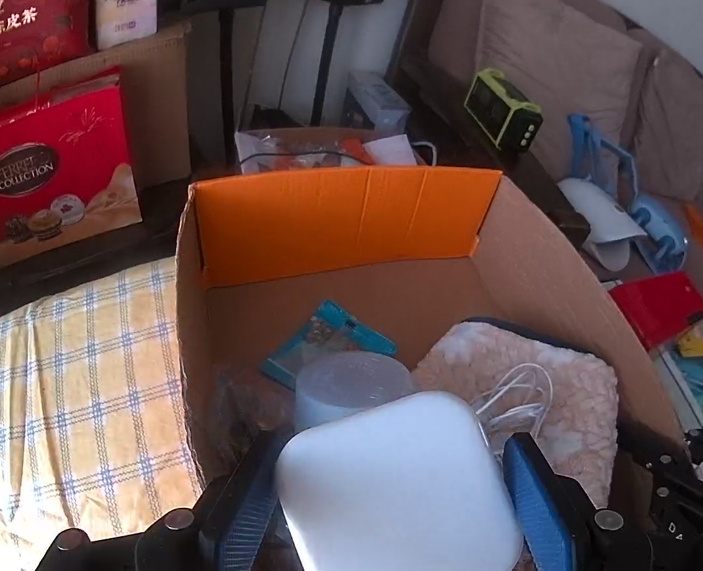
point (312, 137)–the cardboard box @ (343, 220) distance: 46.9 centimeters
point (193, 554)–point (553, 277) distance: 28.9 centimeters
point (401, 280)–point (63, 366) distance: 27.4 centimeters
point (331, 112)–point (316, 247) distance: 86.3 centimeters
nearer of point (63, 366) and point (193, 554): point (193, 554)
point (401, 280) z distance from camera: 33.1 centimeters
